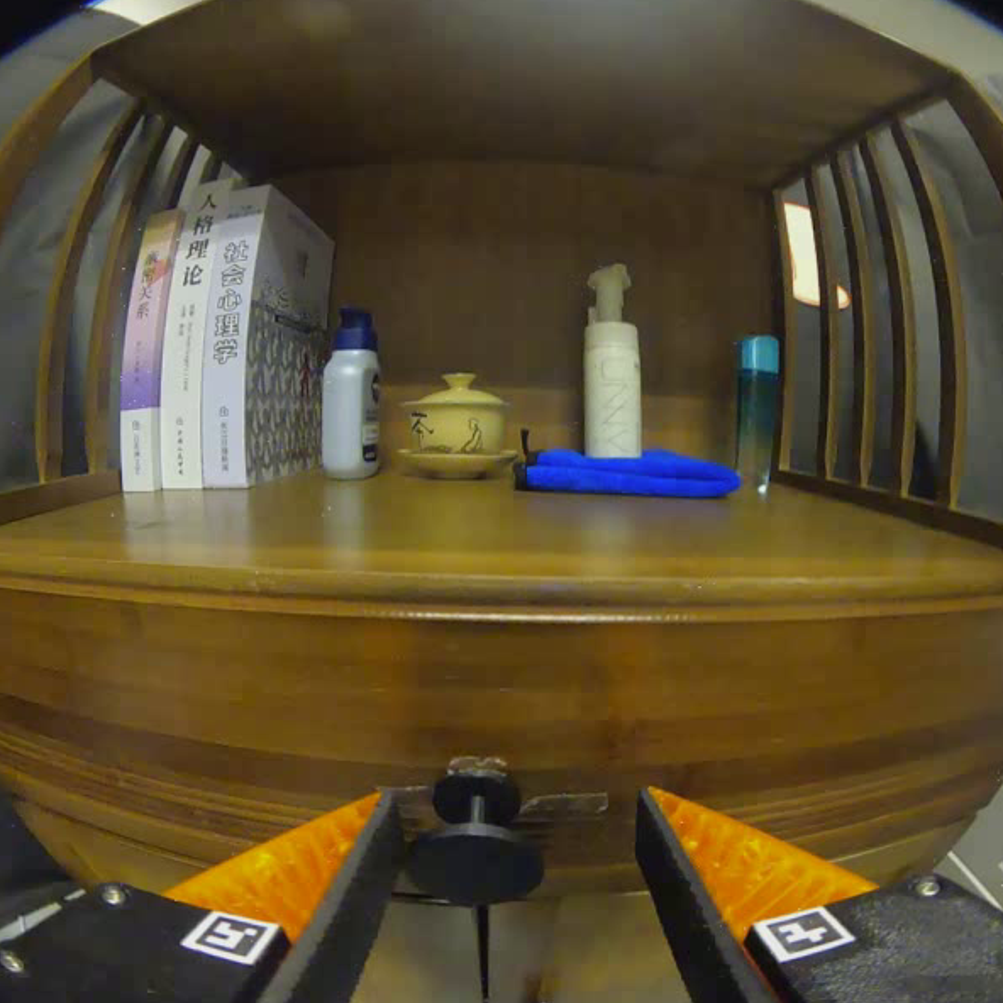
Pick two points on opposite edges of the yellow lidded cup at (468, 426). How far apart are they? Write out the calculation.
Real size ≈ 7.8 cm
Endpoints: (407, 426), (505, 426)
Size in the image = 505 - 407 = 98 px
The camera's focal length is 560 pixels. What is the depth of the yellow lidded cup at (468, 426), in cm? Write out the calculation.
Depth = focal length · real size / size in the image = 560 · 7.8 / 98 = 44.6 cm
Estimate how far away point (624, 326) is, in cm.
42.9
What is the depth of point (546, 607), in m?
0.14
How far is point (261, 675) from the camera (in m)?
0.14
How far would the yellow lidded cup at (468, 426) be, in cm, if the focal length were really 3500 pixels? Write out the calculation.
Depth = focal length · real size / size in the image = 3500 · 7.8 / 98 = 278.6 cm
